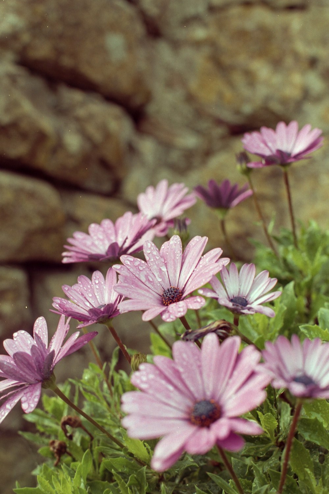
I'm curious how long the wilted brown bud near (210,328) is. 2.5 centimeters
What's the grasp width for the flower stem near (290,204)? 0.3 centimeters
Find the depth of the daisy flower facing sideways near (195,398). 28.2 centimeters
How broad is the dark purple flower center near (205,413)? 1.3 centimeters
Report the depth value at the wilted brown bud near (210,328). 30.2 centimeters
